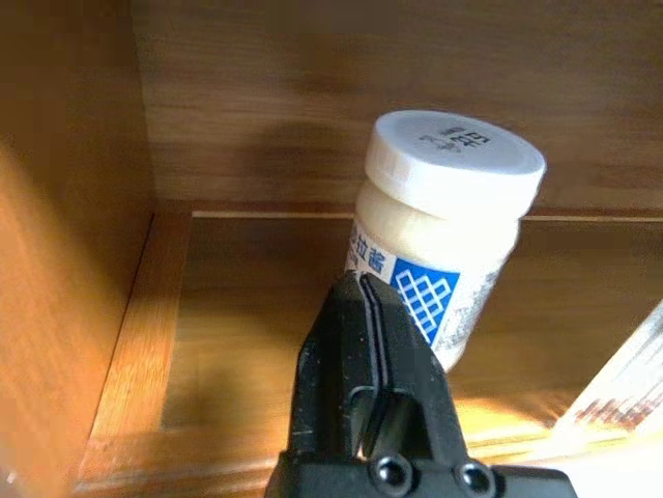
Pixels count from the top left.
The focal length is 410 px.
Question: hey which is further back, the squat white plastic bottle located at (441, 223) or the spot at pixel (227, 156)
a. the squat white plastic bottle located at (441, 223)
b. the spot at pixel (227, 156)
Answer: b. the spot at pixel (227, 156)

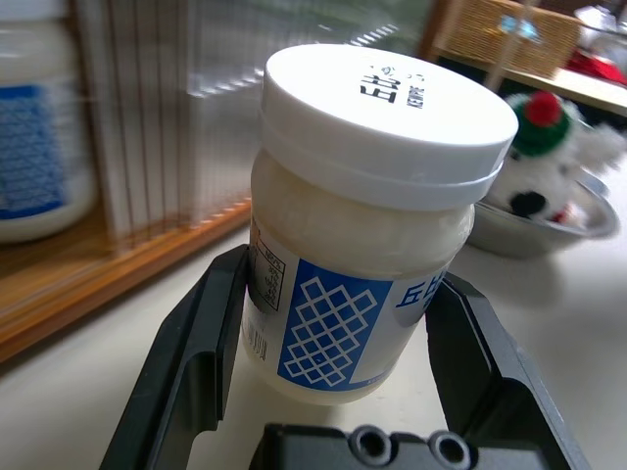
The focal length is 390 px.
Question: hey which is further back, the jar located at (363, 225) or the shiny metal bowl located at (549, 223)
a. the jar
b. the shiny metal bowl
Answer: b. the shiny metal bowl

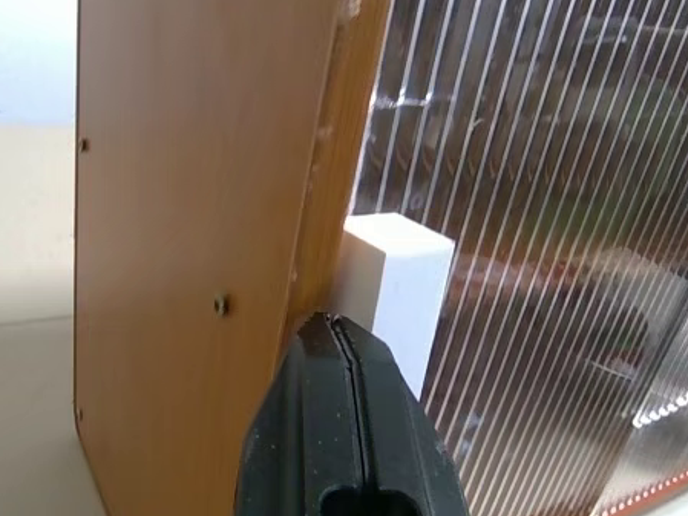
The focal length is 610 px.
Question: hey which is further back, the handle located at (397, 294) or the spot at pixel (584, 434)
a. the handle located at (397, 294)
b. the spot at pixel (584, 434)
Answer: b. the spot at pixel (584, 434)

